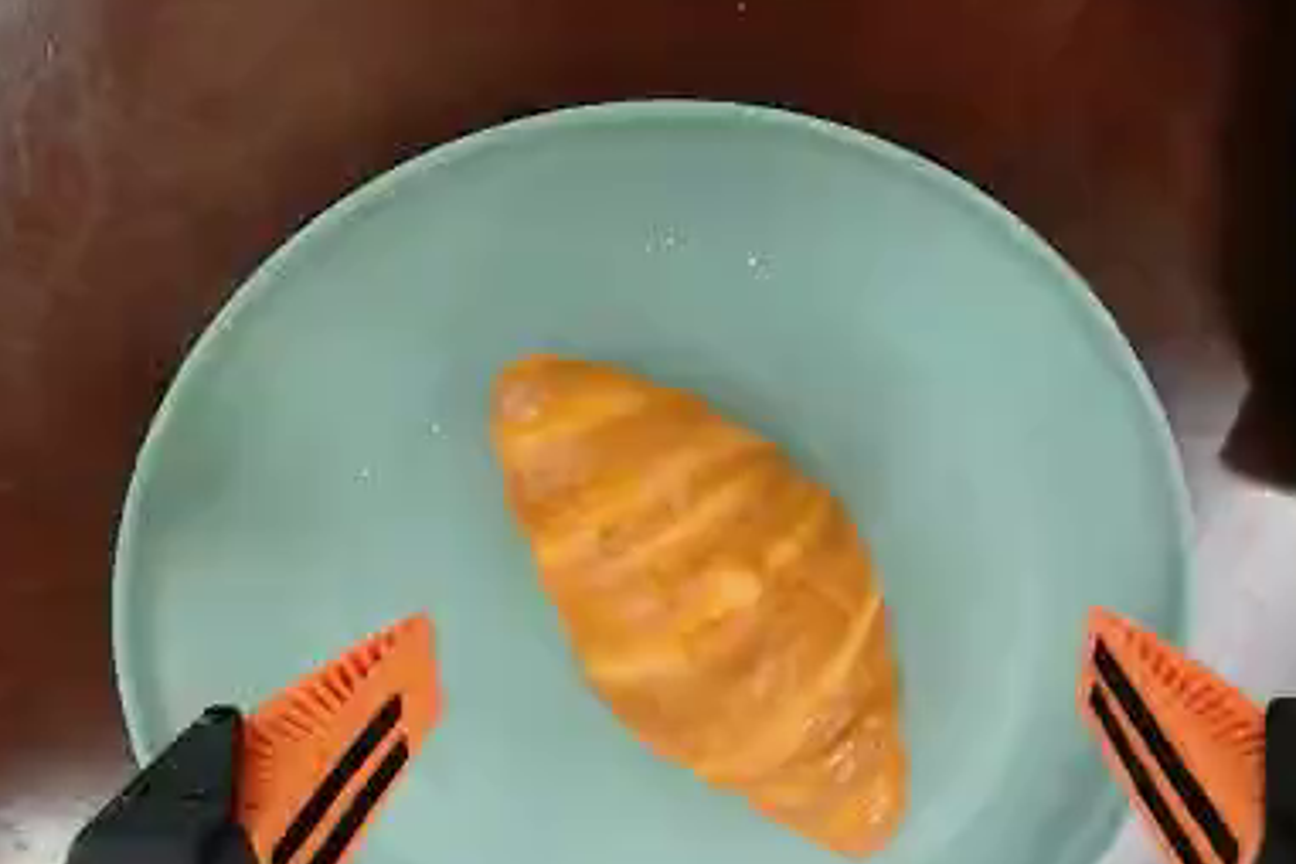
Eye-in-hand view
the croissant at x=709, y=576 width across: 6.3 cm
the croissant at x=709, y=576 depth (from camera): 16.2 cm
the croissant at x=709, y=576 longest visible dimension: 13.0 cm
